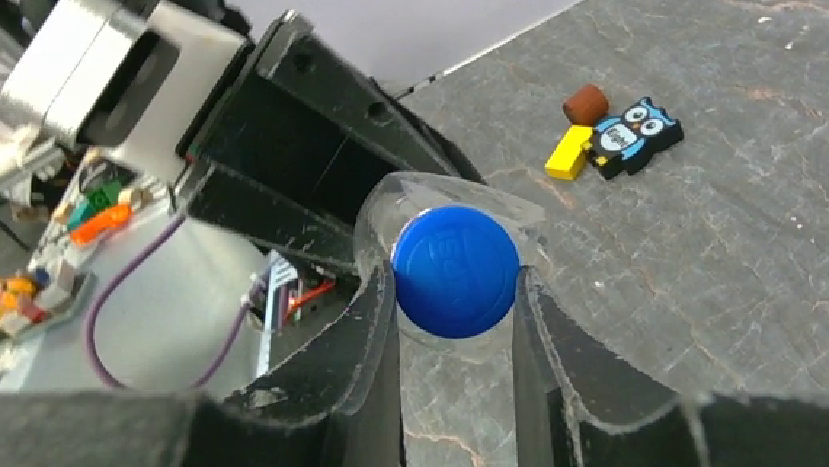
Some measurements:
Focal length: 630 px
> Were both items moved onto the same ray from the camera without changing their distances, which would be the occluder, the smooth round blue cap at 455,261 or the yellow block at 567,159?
the smooth round blue cap
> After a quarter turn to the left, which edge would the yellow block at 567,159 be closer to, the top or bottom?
top
